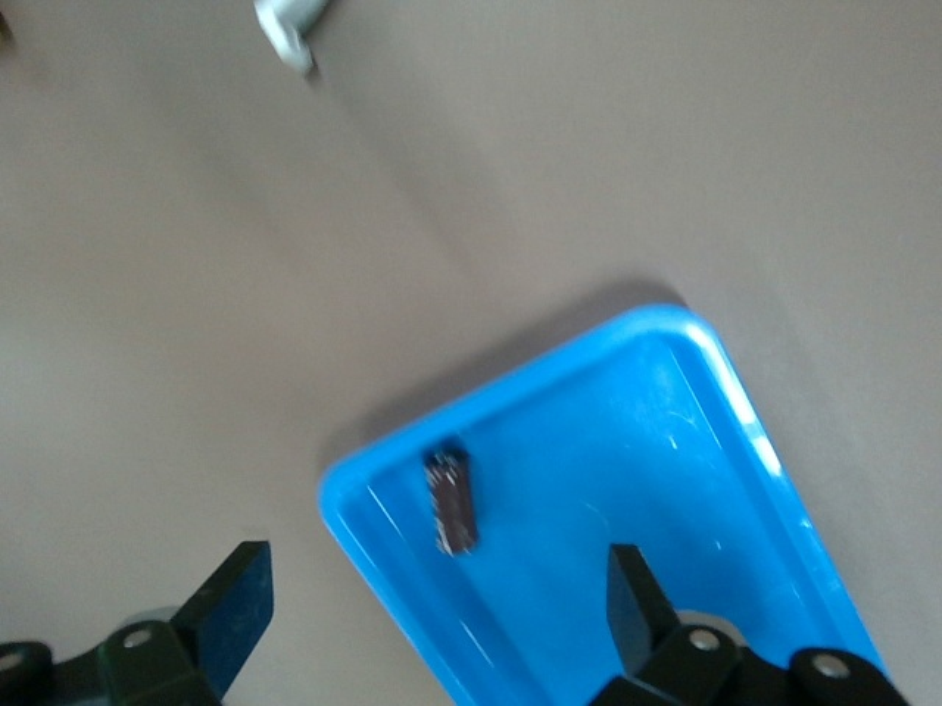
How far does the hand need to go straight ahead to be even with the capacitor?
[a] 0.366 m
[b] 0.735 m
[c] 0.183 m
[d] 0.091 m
c

